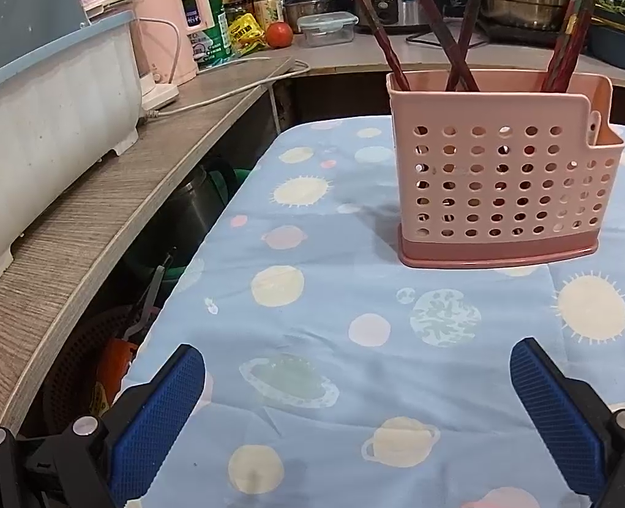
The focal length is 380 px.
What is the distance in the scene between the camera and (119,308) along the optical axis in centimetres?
58.6

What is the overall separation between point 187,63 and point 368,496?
776 mm

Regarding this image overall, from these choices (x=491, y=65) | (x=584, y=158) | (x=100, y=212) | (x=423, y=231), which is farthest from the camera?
(x=491, y=65)

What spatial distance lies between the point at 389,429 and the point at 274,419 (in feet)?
0.238

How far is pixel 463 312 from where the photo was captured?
257 millimetres

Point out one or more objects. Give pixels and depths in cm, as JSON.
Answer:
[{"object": "blue planet-print cloth", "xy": [415, 387], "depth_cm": 22.4}, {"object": "wooden counter", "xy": [66, 253], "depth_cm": 29.4}, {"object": "pink perforated utensil basket", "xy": [504, 179], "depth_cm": 23.3}]

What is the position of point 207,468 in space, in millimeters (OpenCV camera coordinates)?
(-70, 136, 205)

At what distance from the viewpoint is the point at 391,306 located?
276 mm

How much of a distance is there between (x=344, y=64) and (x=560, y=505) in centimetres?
75.9

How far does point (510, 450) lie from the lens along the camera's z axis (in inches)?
6.92

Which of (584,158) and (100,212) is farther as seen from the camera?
(100,212)

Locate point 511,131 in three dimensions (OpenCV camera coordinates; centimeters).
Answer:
(12.8, -7.9, 21.0)

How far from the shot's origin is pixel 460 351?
0.235m

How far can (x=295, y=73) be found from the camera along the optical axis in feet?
1.973

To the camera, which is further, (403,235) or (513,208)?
(403,235)

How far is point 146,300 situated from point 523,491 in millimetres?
564

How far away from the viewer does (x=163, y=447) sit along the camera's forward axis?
86 mm

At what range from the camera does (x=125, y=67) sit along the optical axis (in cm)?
38.6
